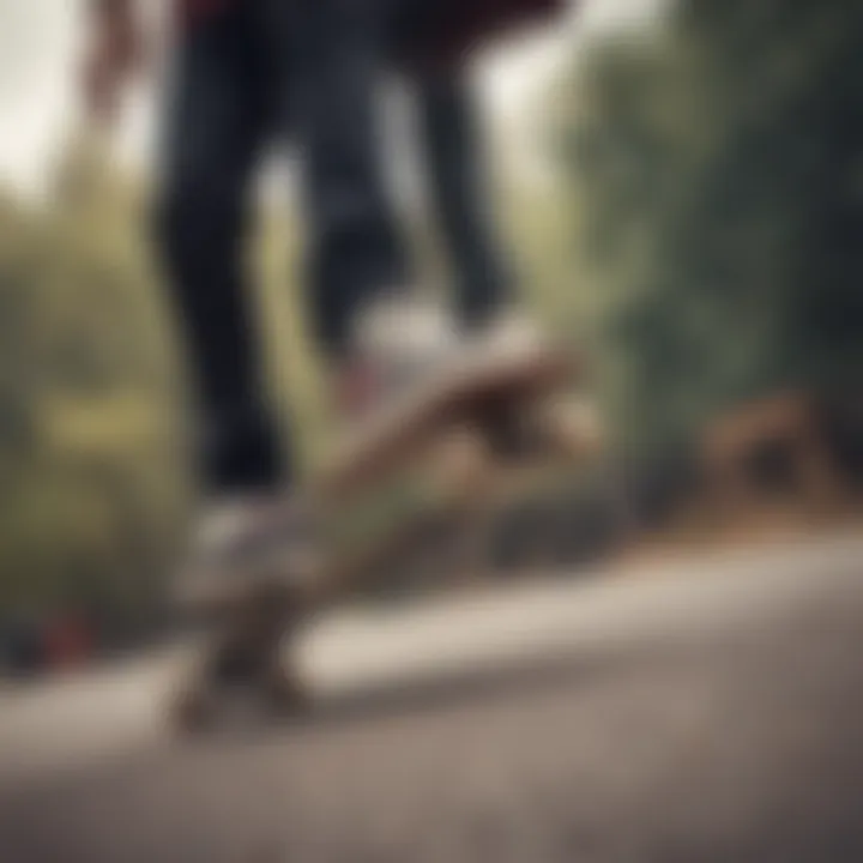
Judge whether the sneaker at (251,548) lies more than 4 m away from the camera. Yes or no? No
Find the depth of the point at (681,257). Answer in m. 2.66 m
Distance between the sneaker at (251,548) and the point at (771,89) please
Answer in m. 0.98 m
distance from camera to the skateboard (m)? 2.75 m
